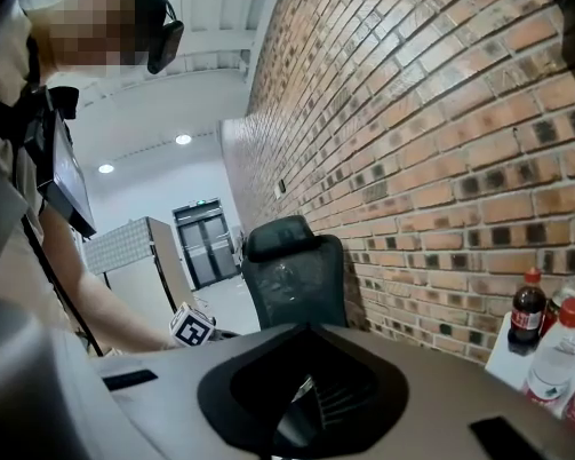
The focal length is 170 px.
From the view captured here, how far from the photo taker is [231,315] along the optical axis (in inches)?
121.68

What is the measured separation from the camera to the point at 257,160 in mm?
1718

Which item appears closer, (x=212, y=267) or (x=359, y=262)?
(x=359, y=262)

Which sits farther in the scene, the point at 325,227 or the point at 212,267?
the point at 212,267

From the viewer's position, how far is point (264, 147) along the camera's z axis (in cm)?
140.6

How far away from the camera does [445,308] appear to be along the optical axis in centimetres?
34.4

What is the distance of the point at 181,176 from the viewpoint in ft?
17.588

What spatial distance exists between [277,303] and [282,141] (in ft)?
3.134

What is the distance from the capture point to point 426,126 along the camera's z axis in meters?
0.293

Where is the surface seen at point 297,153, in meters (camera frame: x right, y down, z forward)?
(0.051, -0.424, 0.919)

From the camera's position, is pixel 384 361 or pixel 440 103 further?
pixel 440 103

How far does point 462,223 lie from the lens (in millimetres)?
277

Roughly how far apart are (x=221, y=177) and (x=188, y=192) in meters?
1.207

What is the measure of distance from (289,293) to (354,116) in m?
0.759

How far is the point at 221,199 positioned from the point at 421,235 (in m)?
5.909

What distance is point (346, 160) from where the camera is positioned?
0.590m

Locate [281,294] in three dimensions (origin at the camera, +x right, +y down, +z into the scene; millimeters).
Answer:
(-31, 305, 786)
